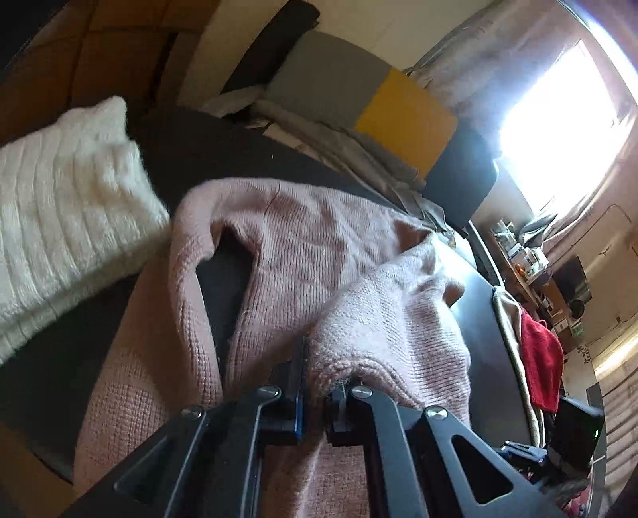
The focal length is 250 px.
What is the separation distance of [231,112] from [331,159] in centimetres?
35.3

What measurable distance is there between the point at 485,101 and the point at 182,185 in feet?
4.143

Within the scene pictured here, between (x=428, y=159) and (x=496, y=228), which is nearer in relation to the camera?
(x=428, y=159)

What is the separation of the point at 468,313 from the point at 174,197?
542mm

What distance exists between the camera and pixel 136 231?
5.18 inches

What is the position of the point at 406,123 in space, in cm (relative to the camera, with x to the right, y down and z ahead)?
(38.7, -64.1, 83.4)

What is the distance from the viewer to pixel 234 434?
58mm

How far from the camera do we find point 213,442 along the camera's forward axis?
59mm

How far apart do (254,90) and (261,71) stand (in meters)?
0.208

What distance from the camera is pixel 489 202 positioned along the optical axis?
1.215 metres

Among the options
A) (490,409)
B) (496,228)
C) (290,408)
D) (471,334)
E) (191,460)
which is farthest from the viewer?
(496,228)

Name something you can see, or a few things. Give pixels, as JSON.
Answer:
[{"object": "soft pink sweater", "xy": [319, 255]}]

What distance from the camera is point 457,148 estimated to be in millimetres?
867

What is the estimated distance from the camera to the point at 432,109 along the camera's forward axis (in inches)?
31.15

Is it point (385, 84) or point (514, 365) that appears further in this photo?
point (385, 84)

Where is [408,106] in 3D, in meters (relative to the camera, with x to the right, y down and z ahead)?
(0.395, -0.709, 0.796)

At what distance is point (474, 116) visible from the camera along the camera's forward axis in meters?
0.773

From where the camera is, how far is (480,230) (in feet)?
4.433
